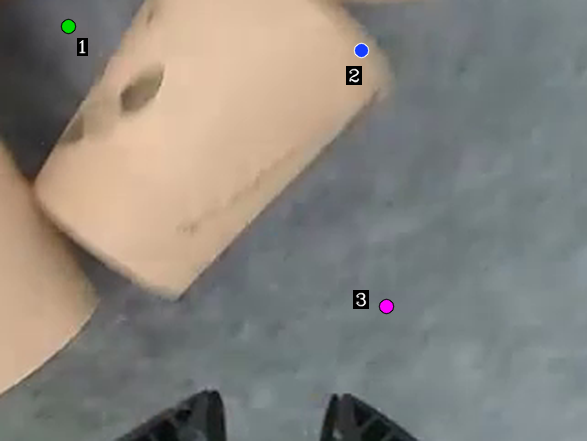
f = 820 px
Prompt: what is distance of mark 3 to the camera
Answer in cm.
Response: Mark 3 sits about 29.7 cm away.

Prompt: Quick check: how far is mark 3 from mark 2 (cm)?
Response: Best guess: 10.8 cm.

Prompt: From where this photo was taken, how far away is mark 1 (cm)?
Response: Approximately 26.8 cm.

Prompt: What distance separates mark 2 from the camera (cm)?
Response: Roughly 22.3 cm from the viewpoint.

